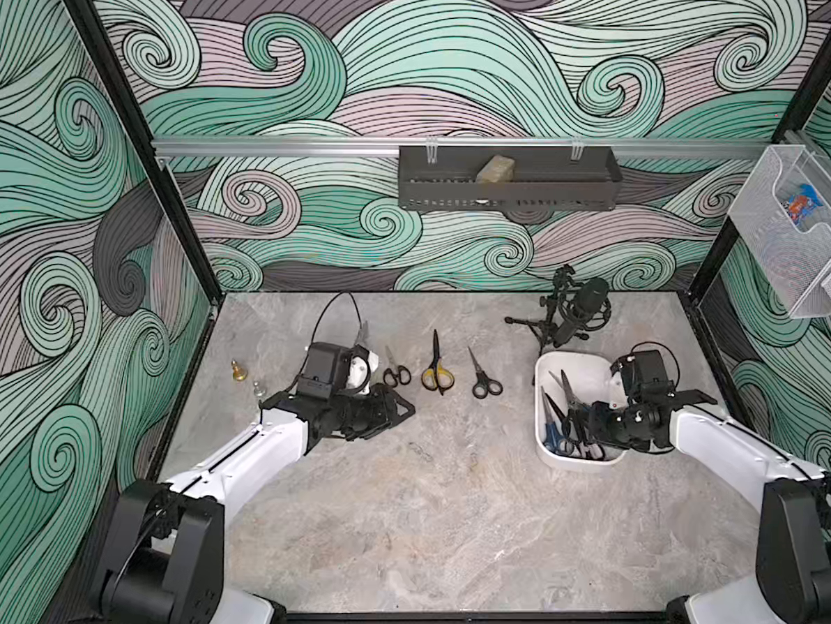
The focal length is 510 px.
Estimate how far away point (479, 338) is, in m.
1.155
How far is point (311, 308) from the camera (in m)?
1.210
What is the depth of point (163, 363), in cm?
105.4
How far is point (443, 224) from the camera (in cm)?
113.0
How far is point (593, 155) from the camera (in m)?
0.964
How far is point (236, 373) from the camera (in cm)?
106.7
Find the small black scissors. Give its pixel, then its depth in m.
(393, 374), 1.087 m
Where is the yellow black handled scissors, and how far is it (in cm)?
(436, 375), 107.0 cm
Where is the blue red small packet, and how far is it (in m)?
(799, 206), 0.859 m
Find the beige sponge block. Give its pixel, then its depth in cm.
(498, 169), 93.6 cm
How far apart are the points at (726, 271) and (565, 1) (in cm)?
69.9
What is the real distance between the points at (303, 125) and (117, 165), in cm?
33.6
